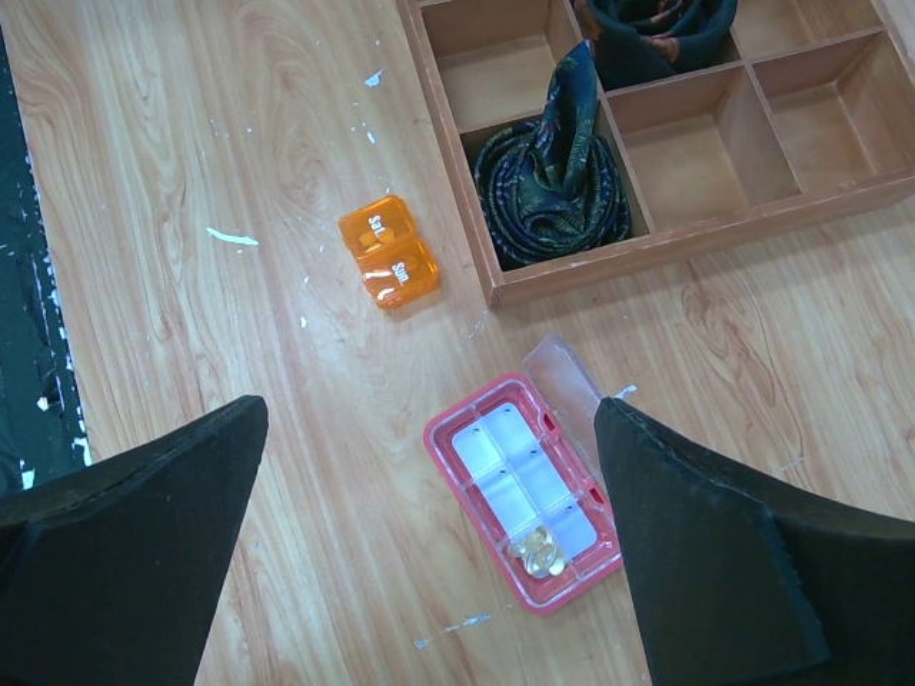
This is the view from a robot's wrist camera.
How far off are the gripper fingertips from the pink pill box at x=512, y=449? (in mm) 167 millimeters
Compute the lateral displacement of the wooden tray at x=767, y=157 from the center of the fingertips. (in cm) right: 18.1 centimeters
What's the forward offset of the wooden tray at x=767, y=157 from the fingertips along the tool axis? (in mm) 195 millimeters
